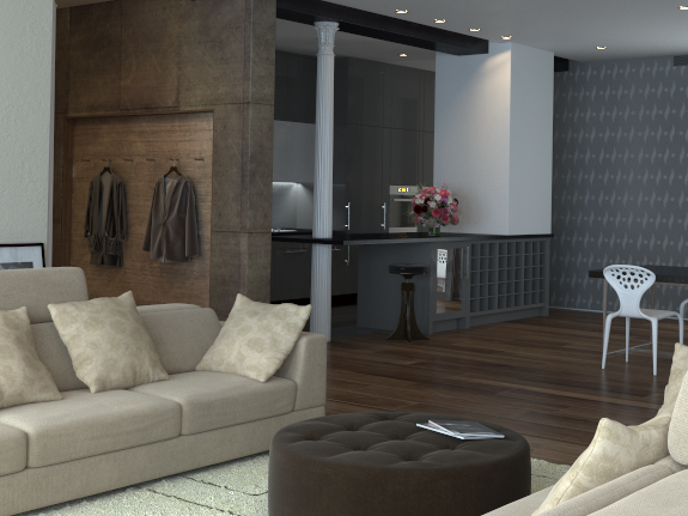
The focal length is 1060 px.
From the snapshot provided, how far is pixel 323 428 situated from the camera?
14.6 feet

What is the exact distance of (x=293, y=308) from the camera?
5664 mm

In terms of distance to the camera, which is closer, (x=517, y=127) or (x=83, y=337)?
(x=83, y=337)

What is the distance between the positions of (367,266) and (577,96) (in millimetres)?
3786

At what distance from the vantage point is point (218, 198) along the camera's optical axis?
8475mm

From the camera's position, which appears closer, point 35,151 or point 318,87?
point 35,151

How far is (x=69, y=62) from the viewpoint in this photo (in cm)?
968

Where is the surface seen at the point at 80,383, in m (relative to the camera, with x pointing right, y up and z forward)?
(-1.24, -0.59, 5.13)

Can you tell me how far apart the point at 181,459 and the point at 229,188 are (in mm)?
3731

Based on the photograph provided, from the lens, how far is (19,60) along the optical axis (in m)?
6.68

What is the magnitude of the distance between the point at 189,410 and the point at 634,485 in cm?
289

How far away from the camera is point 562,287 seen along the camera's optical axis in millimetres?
12870

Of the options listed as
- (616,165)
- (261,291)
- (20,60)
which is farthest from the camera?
(616,165)

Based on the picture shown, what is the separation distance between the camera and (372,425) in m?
4.53

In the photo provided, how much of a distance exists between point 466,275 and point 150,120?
3582 mm

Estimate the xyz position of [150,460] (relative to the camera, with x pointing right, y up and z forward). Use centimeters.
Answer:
(-85, -89, 482)

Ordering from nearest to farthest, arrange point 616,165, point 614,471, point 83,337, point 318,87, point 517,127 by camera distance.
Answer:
point 614,471
point 83,337
point 318,87
point 517,127
point 616,165

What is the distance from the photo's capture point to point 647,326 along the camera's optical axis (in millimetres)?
11217

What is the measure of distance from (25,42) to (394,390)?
3318 mm

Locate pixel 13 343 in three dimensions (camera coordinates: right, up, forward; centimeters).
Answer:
(-145, -37, 477)

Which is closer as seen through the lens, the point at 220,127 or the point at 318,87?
the point at 220,127

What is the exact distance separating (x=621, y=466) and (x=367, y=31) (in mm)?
7856

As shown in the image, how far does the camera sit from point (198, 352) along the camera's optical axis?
5.71m
